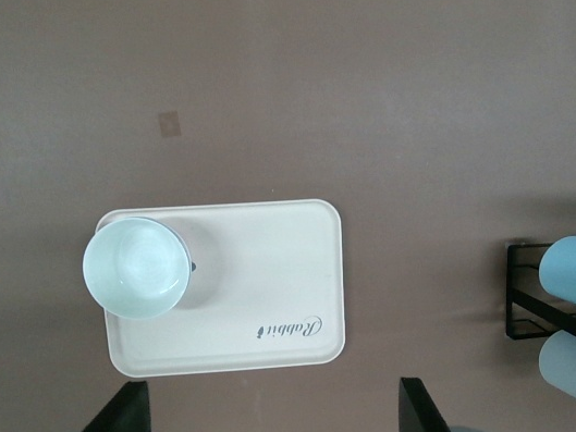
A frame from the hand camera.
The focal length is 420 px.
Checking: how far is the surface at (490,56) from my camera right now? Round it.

~0.53 metres

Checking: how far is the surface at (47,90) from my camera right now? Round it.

~0.52 metres

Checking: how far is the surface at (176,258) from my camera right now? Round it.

~0.52 metres

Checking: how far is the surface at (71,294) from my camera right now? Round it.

~0.55 metres

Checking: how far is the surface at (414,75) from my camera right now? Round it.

~0.53 metres

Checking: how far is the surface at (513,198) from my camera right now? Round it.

~0.55 metres

